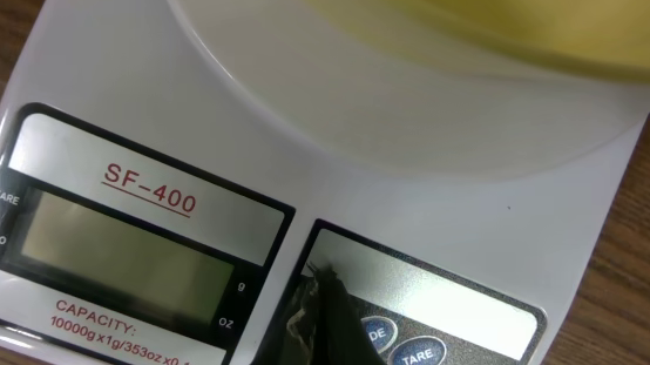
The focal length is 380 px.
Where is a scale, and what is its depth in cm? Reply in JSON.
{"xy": [155, 210], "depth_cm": 9.2}
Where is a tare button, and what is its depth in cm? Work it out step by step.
Position in the image: (418, 349)
Endpoints: (390, 355), (445, 355)
Size in pixels = 445 - 390 = 55 px
Actual size ~ 1.5 cm
Depth = focal length * actual size / size in pixels = 380 * 1.5 / 55 = 10.4 cm
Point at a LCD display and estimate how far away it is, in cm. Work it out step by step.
Position in the image: (79, 241)
Endpoints: (22, 219), (221, 296)
Size in pixels = sqrt((221 - 22)**2 + (296 - 219)**2) = 213 px
Actual size ~ 5.1 cm
Depth = focal length * actual size / size in pixels = 380 * 5.1 / 213 = 9.1 cm
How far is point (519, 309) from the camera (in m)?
0.100
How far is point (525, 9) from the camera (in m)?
0.084
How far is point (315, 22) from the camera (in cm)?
8.0
